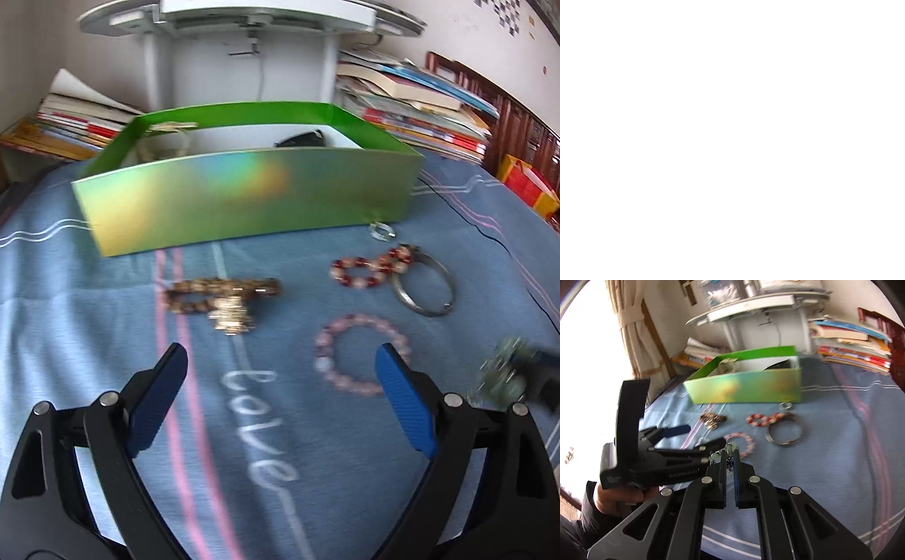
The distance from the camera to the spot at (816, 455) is 15.0 cm.
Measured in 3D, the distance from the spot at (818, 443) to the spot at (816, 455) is 2.1 cm.
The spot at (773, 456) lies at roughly 17.6 cm from the camera.
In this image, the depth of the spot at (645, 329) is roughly 38.4 cm.
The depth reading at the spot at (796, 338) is 46.5 cm.
